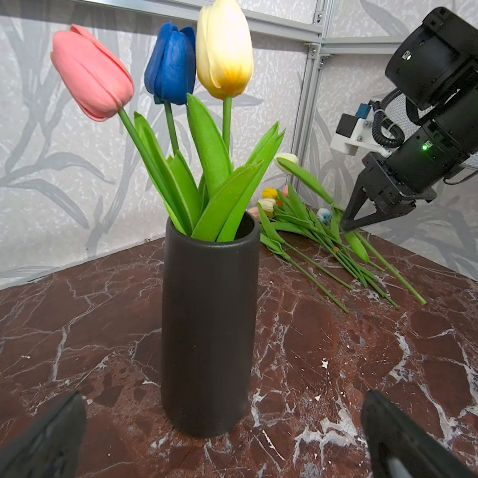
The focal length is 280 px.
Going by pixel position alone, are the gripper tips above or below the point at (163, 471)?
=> above
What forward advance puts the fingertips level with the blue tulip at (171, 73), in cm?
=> around 14.6 centimetres
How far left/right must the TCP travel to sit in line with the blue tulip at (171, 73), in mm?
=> left by 31 millimetres
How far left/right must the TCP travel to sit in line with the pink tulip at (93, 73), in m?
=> left by 0.071 metres
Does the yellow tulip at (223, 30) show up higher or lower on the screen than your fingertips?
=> higher
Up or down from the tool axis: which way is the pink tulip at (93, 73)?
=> up
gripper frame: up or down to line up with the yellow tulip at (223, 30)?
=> up
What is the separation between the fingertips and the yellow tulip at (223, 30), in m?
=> around 0.181 metres
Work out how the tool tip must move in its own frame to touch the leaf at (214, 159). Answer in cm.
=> left by 0.3 centimetres; up by 5.2 centimetres; forward by 13.8 centimetres
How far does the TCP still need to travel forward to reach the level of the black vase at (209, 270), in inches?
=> around 4.2 inches
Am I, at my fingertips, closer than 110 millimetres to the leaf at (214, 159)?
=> no
